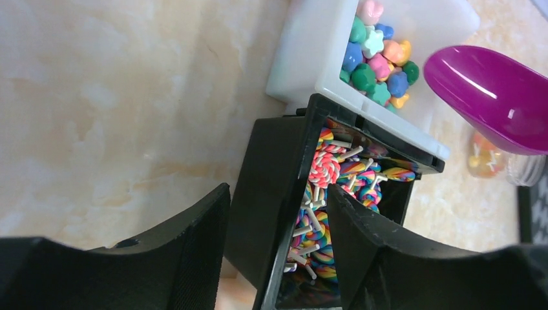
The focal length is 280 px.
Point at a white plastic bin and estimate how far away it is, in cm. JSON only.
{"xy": [434, 22], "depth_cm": 22.7}
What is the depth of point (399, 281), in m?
0.06
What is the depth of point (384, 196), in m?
0.28
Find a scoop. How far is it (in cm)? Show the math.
Position in the image: (488, 86)
Endpoints: (475, 128), (513, 59)
Apparent span = sqrt((513 - 475)^2 + (128 - 59)^2) = 79 px
True span ≈ 5.9 cm
Depth = focal length * true span / apparent span = 280 * 5.9 / 79 = 20.9 cm
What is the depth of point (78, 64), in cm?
14.9
